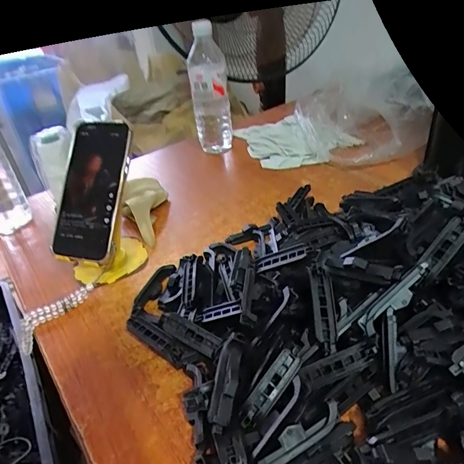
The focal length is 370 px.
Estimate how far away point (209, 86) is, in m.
0.669
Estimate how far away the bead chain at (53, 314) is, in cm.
42.0
